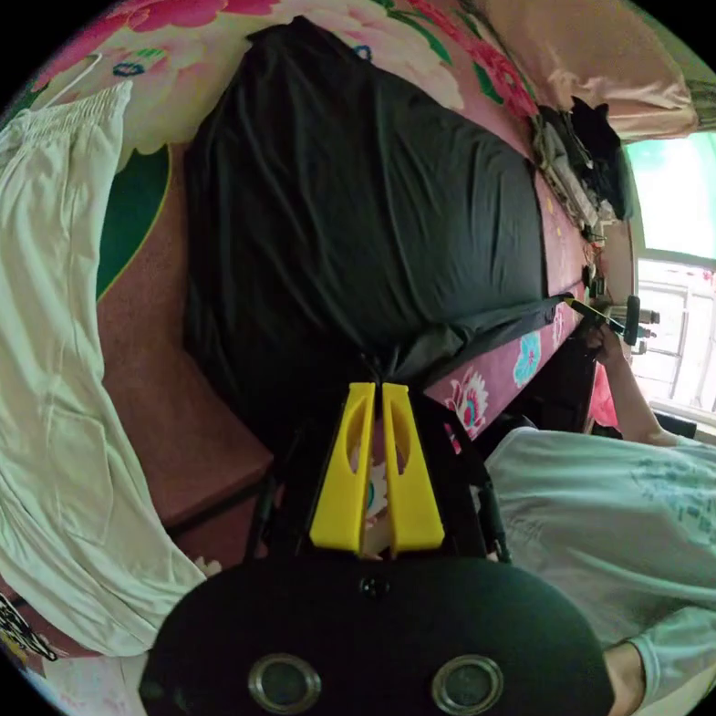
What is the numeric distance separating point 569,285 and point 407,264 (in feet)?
2.52

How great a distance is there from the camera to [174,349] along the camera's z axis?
182 mm

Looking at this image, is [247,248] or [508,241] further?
[508,241]

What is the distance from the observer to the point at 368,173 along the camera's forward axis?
0.829 feet

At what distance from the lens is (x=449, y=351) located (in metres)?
0.34

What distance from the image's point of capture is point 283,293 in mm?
222

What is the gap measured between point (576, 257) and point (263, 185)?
3.504 ft

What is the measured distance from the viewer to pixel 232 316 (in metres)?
0.20

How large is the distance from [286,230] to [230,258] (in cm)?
5.7

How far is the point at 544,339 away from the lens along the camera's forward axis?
570 mm

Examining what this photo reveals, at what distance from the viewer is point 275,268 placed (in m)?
0.22

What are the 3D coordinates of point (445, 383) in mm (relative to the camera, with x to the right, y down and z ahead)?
(126, 35, 355)

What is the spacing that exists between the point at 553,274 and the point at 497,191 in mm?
340

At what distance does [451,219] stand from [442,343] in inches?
7.13

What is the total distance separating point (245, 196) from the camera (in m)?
0.19

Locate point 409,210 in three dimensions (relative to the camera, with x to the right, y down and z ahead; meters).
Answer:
(0.059, -0.183, 0.285)

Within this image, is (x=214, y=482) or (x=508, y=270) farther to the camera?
(x=508, y=270)

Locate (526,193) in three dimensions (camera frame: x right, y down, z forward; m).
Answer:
(0.383, -0.403, 0.458)

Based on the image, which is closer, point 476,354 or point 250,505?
point 250,505

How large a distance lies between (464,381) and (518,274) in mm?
267

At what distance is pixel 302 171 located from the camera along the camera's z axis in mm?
215
